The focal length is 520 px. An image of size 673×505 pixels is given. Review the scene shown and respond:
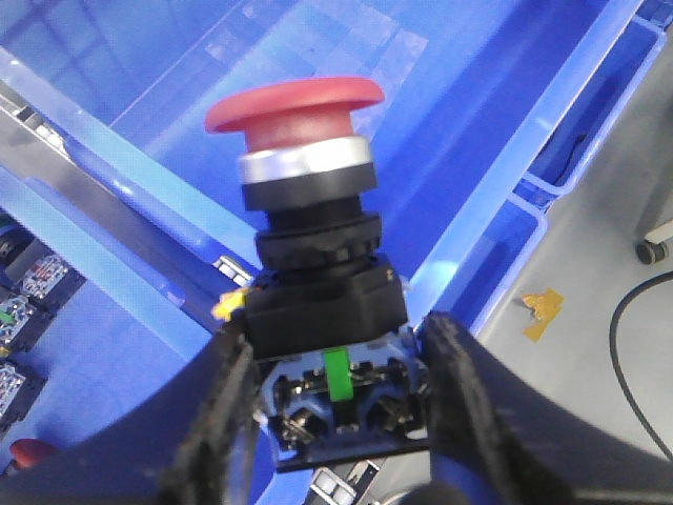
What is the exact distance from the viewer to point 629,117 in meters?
1.391

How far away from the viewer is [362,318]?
107 millimetres

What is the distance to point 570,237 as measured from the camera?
50.12 inches

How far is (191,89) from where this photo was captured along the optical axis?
47.1 centimetres

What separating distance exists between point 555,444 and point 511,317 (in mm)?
1216

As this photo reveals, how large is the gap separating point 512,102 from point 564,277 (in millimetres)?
887

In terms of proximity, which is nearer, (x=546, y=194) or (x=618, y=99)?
(x=546, y=194)

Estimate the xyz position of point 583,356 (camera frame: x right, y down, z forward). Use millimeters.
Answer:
(545, 278, 1160)

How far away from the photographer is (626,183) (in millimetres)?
1319

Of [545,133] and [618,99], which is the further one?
[618,99]

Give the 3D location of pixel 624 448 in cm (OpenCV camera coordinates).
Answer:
(3.3, 2.5, 6.0)

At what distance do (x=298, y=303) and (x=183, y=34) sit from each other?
1.404 feet

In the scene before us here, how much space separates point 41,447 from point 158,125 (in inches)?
10.35

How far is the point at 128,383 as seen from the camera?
379mm

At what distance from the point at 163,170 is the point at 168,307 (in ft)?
0.236

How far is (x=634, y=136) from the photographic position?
1.369 meters

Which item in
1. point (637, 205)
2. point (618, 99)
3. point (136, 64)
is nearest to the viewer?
point (136, 64)

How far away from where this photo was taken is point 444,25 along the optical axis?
0.501 m

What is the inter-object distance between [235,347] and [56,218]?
8.02 inches

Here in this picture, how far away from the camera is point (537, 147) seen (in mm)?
272

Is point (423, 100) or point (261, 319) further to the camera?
point (423, 100)

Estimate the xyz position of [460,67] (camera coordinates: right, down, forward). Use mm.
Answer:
(114, -152, 485)

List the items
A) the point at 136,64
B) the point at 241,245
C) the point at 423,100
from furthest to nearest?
the point at 423,100
the point at 136,64
the point at 241,245
